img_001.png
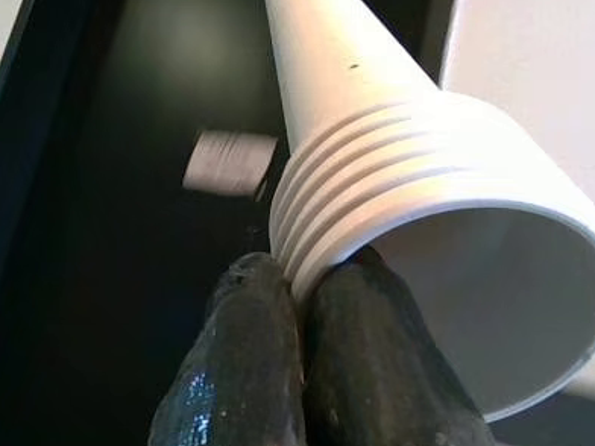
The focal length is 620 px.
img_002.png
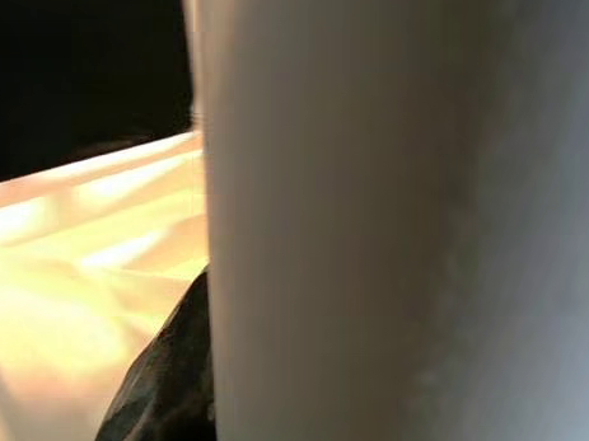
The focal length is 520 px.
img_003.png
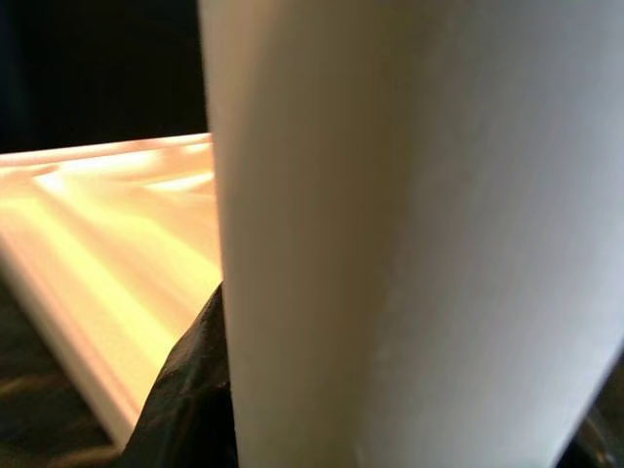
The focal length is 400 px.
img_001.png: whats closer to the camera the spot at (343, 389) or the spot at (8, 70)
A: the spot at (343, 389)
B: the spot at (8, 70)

A: the spot at (343, 389)

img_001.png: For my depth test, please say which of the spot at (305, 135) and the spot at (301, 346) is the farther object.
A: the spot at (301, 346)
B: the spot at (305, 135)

B: the spot at (305, 135)

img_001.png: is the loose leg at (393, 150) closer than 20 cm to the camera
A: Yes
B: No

A: Yes

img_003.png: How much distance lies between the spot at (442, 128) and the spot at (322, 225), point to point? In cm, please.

2 cm

